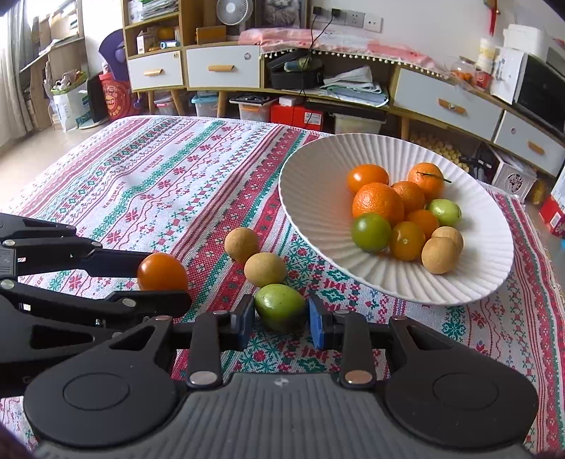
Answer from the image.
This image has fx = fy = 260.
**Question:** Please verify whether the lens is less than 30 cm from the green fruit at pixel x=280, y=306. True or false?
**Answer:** True.

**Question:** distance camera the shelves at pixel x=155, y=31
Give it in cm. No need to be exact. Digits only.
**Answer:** 94

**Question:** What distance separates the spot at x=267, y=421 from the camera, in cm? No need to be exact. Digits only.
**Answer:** 4

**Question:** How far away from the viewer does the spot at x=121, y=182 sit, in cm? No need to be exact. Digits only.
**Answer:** 25

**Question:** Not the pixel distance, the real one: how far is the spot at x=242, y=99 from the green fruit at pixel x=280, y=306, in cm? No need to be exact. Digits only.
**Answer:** 116

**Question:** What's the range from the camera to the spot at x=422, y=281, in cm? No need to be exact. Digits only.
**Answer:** 15

